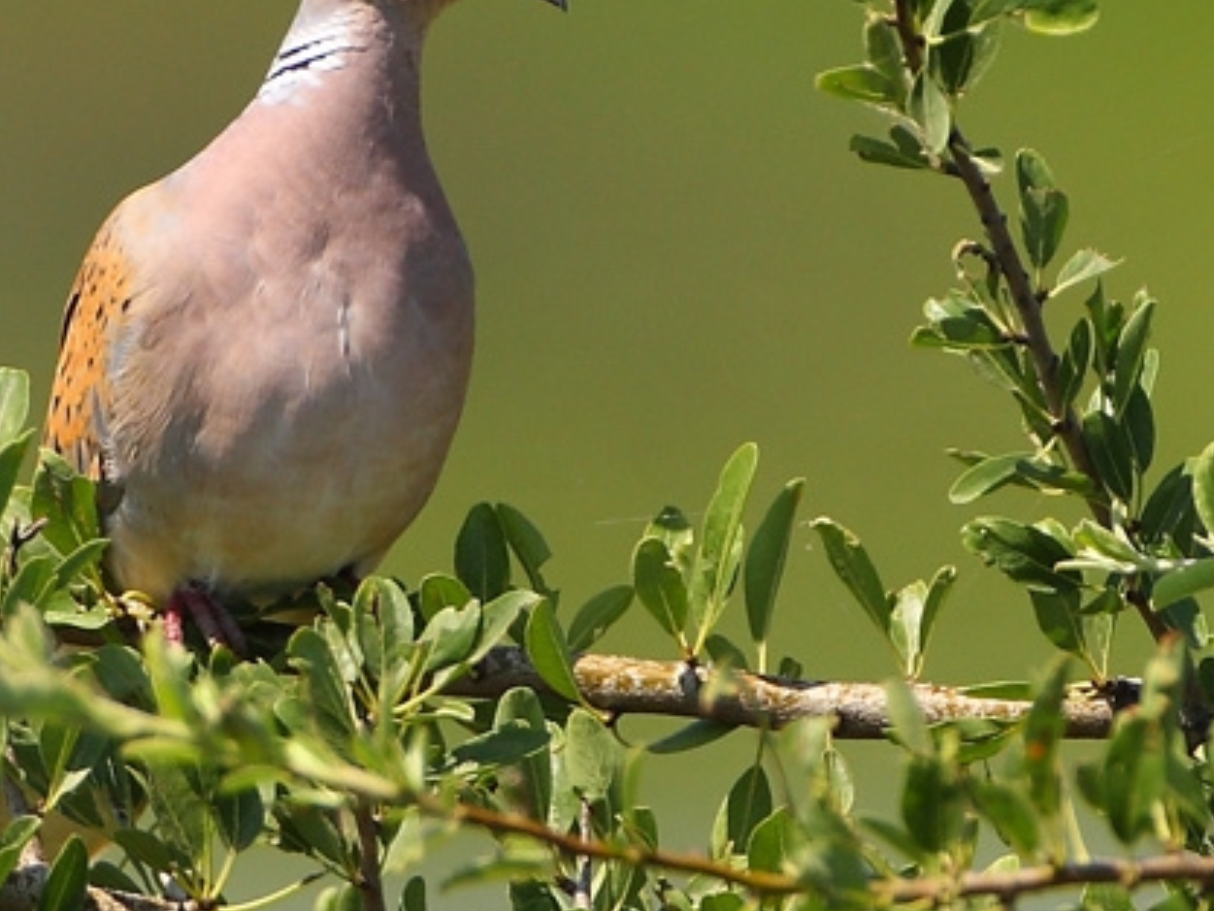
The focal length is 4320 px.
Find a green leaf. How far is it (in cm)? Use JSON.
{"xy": [717, 548], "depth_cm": 90.3}
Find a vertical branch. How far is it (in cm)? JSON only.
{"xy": [979, 193], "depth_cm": 82.2}
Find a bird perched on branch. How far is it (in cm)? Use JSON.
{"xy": [295, 280], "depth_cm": 111.3}
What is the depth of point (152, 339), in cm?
111.7
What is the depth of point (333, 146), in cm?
113.7
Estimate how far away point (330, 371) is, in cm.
110.6
